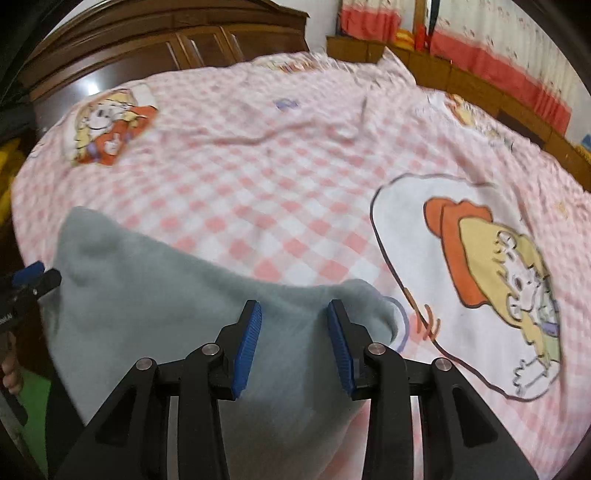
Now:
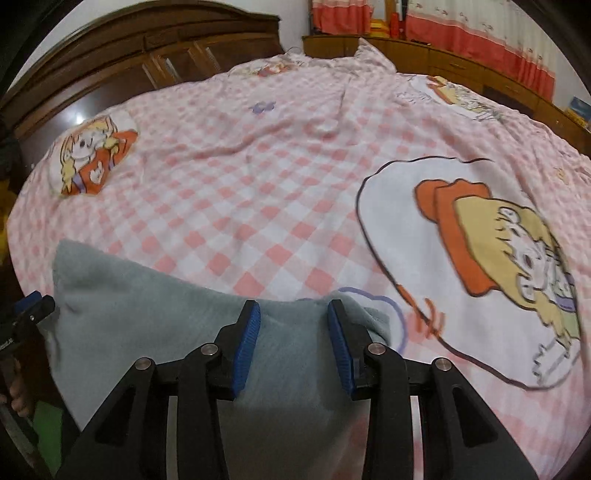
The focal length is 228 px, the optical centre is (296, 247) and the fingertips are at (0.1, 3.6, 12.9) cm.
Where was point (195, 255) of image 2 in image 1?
[215, 238]
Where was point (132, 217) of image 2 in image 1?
[150, 193]
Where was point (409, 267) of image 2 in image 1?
[413, 274]
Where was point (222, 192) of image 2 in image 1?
[243, 181]
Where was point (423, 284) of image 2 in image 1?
[425, 290]
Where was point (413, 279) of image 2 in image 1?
[416, 285]
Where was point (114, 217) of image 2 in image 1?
[130, 191]
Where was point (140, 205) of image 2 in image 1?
[158, 183]
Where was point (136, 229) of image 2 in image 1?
[154, 206]
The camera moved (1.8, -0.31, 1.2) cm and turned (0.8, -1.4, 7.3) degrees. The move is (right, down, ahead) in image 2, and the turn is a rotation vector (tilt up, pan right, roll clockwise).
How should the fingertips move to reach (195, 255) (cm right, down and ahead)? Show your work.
Same point in image 1: (215, 238)
Lens distortion: too large to triangulate
Depth by eye: about 17.3 cm
Right of the camera: about -8.2 cm
Down from the camera: about 0.6 cm
Offset = (right, down, depth) - fingertips = (-8.2, 0.6, 17.3) - (0.1, 3.6, 12.9) = (-8.3, -3.0, 4.4) cm
Between the fingers? no
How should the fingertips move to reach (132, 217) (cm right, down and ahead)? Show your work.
Same point in image 1: (150, 193)
Lens distortion: too large to triangulate
Depth by eye: about 20.4 cm
Right of the camera: about -18.2 cm
Down from the camera: about -3.4 cm
Offset = (right, down, depth) - fingertips = (-18.2, -3.4, 20.4) - (0.1, 3.6, 12.9) = (-18.3, -7.0, 7.5) cm
Between the fingers? no
